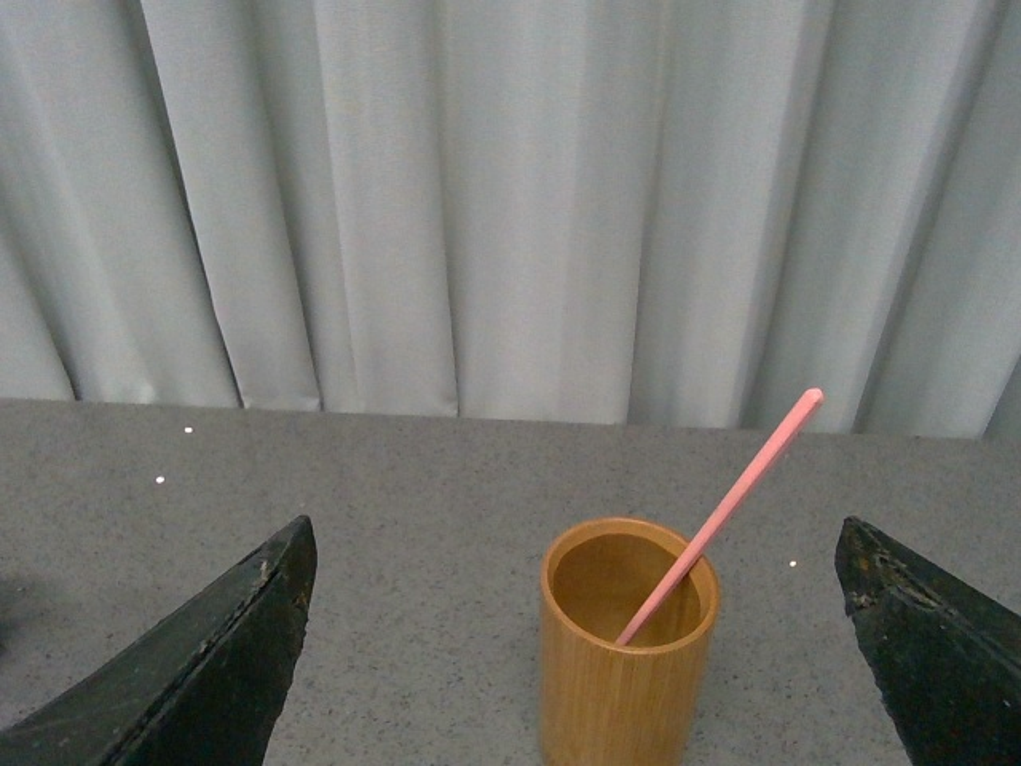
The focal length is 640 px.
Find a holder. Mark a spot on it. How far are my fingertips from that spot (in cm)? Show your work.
Where the fingertips would meet: pixel (561, 533), depth ≈ 10.0 cm
Holder: pixel (626, 659), depth ≈ 26.3 cm
Ahead = object depth - fingertip depth = 26.3 - 10.0 = 16.3 cm
Right of the fingertips ≈ 4.0 cm
Down from the fingertips ≈ 8.9 cm
Straight-line distance = √(ahead² + right² + down²) = √(16.3² + 4.0² + 8.9²) = 19.0 cm
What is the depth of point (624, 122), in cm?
49.3
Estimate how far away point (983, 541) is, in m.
0.492
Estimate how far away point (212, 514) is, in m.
0.517
